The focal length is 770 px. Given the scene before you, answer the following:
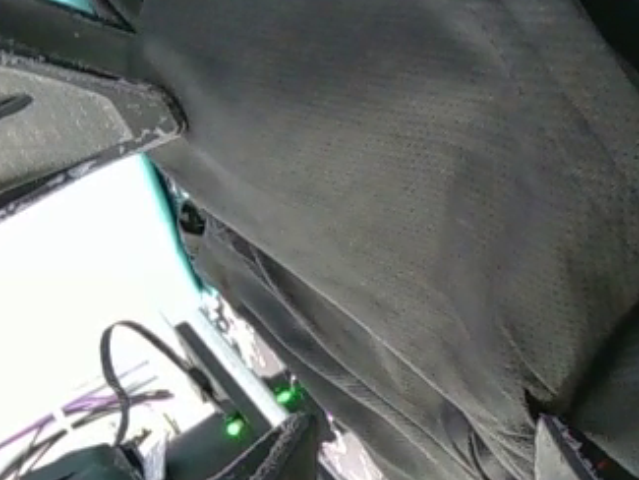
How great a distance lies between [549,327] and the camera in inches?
5.14

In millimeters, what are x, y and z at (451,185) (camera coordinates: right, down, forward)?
(25, -10, 143)

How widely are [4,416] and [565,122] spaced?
814 millimetres

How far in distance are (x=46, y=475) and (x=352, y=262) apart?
0.36m

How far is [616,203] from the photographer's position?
0.12m

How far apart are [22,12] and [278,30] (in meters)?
0.09

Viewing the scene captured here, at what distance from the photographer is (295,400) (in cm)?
43.6

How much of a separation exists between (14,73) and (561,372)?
0.15 m

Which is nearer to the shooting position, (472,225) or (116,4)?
(472,225)

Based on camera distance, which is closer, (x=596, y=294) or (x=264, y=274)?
(x=596, y=294)

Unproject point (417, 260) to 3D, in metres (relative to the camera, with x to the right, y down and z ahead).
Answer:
(0.020, 0.004, 0.157)

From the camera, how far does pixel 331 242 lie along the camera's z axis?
181 millimetres

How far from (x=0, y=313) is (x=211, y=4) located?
62.5 centimetres

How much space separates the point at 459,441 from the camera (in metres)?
0.21

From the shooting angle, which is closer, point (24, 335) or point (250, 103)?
point (250, 103)

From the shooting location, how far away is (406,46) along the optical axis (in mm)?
146

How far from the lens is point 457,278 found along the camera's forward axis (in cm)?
14.9

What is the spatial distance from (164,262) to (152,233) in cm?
2.3

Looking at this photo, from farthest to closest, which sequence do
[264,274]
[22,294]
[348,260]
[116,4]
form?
[22,294], [264,274], [116,4], [348,260]

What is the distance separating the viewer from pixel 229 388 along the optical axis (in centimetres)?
52.1

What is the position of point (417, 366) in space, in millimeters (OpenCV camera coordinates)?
(22, 29, 173)

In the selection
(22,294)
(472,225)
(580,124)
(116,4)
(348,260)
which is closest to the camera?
(580,124)

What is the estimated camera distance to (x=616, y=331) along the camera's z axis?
0.12 m
